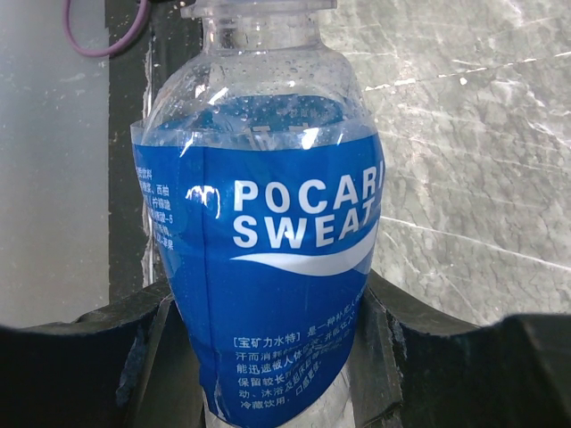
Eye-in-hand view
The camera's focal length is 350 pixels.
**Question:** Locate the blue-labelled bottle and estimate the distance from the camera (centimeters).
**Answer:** (268, 223), 6.5 cm

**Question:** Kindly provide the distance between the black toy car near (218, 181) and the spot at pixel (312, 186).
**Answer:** Not in the image.

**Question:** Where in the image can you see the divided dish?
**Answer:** Not found.

